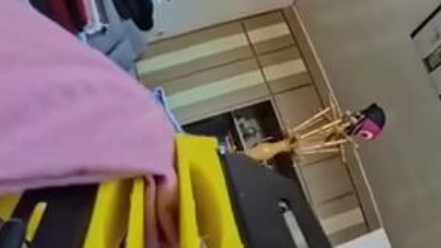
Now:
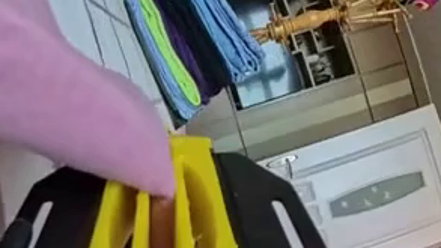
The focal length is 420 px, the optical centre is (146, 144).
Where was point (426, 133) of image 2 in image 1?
out of view
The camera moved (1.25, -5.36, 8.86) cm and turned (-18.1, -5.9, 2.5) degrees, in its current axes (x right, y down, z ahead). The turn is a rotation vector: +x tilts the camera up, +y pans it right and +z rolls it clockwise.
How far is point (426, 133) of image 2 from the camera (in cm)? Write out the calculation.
Same point in image 1: out of view, so can't triangulate
Estimated depth ≈ 255.2 cm
